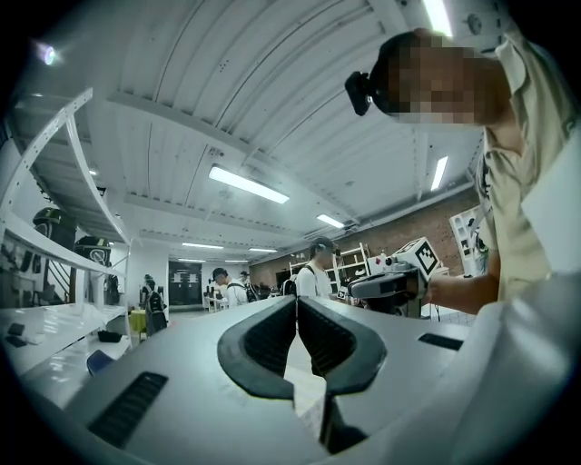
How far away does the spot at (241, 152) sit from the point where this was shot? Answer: I'd estimate 1352 mm.
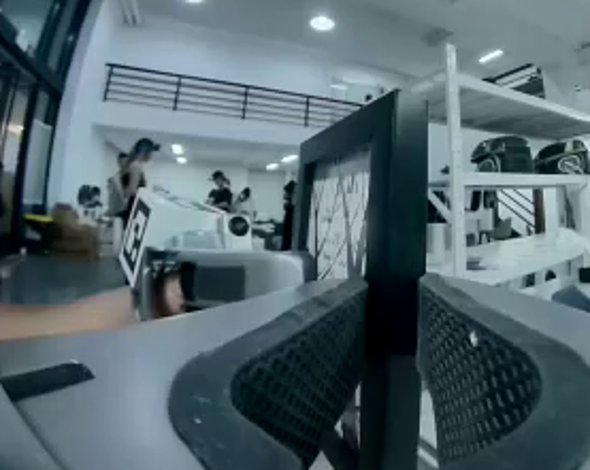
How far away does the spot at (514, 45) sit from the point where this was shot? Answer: I'd estimate 1925 mm.
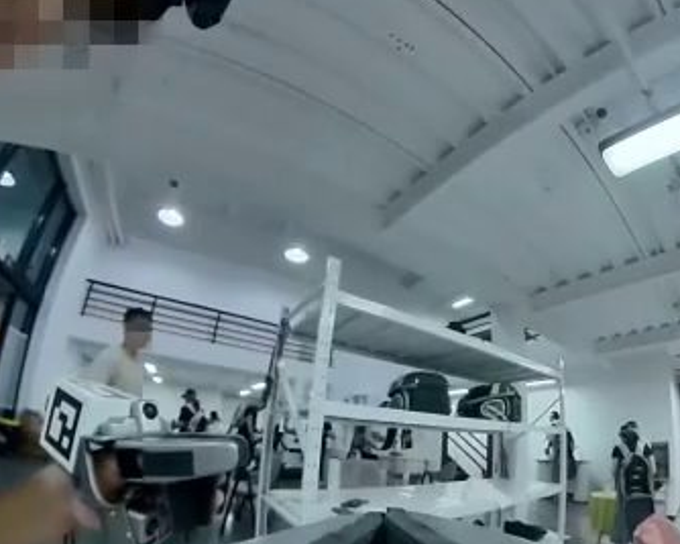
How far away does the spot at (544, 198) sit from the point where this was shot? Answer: I'd estimate 1861 mm.
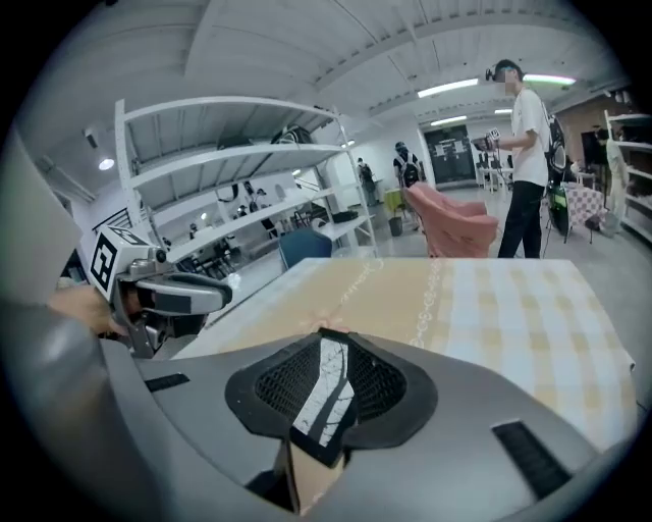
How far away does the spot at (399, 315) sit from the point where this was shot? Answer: I'd estimate 230 mm.
